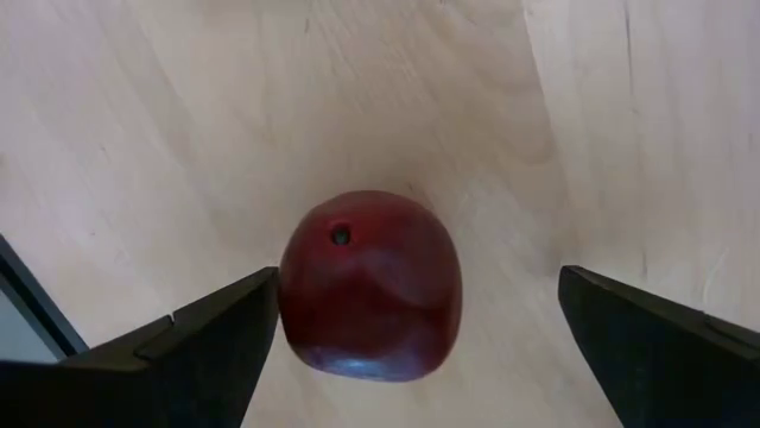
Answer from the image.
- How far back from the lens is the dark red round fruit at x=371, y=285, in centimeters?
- About 7.7 cm from the camera.
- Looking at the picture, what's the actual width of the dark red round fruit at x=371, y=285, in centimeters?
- Close to 4.1 cm.
